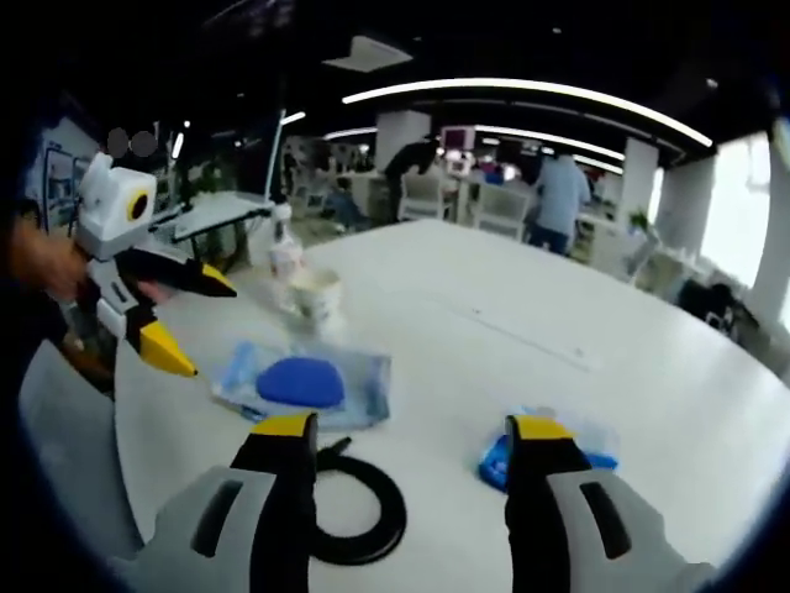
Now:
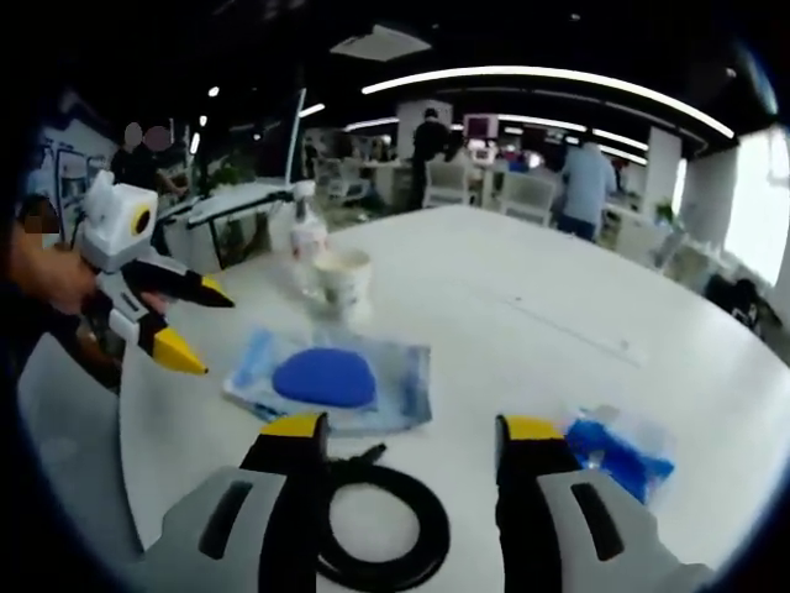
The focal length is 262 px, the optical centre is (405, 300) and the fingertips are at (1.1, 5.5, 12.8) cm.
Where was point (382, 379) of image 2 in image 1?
[349, 384]
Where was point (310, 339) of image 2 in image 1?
[287, 349]
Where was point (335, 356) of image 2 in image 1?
[309, 364]
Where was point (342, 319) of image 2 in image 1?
[316, 332]
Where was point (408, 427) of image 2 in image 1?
[370, 424]
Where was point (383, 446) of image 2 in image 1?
[349, 439]
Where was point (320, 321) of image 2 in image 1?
[296, 334]
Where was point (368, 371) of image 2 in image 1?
[338, 377]
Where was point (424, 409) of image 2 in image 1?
[383, 409]
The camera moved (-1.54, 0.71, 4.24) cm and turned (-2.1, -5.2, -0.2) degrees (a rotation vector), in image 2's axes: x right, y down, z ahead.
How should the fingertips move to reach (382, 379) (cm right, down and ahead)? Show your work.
Same point in image 1: (349, 384)
Lens distortion: small
With the camera's turn undone = (349, 384) rotated by (2.1, 5.2, 0.2) degrees = (374, 372)
Parallax in x = 374 - 382 = -8 px, too small to triangulate
Estimated depth ~ 24.9 cm
Right of the camera ~ -2.3 cm
Down from the camera ~ 7.8 cm
From the fingertips = (right, down, depth) - fingertips = (-2.3, 7.8, 24.9) - (1.1, 5.5, 12.8) = (-3.4, 2.3, 12.1) cm
Would the fingertips close on that exact spot? no
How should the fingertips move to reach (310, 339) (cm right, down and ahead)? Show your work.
Same point in image 1: (287, 349)
Lens distortion: small
With the camera's turn undone = (287, 349) rotated by (2.1, 5.2, 0.2) degrees = (315, 337)
Parallax in x = 315 - 310 = 5 px, too small to triangulate
Estimated depth ~ 29.9 cm
Right of the camera ~ -11.5 cm
Down from the camera ~ 4.7 cm
From the fingertips = (right, down, depth) - fingertips = (-11.5, 4.7, 29.9) - (1.1, 5.5, 12.8) = (-12.6, -0.8, 17.1) cm
Would the fingertips close on that exact spot? no
